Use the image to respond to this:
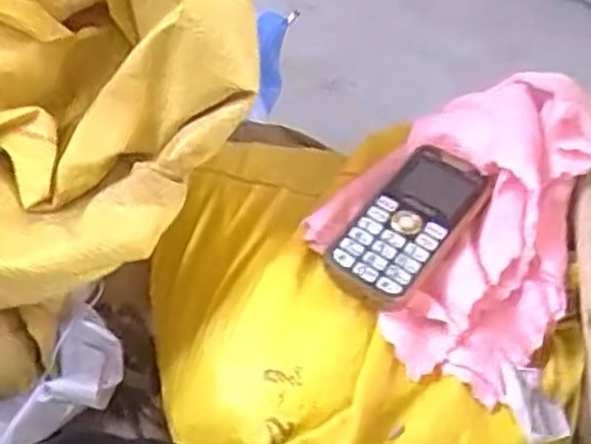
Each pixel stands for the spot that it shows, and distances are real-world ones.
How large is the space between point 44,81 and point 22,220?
105 mm

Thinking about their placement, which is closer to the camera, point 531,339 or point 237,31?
point 237,31

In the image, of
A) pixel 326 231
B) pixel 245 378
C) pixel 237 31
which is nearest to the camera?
pixel 237 31

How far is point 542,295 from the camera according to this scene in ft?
1.590

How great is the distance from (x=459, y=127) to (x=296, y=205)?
0.134m

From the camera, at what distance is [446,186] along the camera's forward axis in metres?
0.509

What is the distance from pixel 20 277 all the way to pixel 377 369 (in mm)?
210

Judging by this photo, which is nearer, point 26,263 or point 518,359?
point 26,263

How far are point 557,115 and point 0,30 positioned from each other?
360 mm

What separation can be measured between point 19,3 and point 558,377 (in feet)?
1.332

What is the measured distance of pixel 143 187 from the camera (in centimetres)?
42.9

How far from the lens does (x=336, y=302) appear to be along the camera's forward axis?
46.1cm

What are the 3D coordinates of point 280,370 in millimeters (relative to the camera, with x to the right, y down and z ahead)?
(-9, 87, 437)

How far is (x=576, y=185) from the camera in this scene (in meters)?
0.511

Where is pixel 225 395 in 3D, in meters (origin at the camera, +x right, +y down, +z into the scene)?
(-0.042, 0.103, 0.444)

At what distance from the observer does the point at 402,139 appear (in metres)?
0.572

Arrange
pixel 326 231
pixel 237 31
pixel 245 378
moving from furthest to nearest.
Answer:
pixel 326 231 > pixel 245 378 > pixel 237 31

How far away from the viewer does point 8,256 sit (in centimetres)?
40.2

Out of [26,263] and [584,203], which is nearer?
[26,263]

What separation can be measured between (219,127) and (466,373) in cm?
20.7

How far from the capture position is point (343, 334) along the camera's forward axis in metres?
0.450

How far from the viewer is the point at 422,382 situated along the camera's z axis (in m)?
0.455

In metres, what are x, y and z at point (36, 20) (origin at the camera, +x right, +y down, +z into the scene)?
(-0.157, -0.122, 0.446)
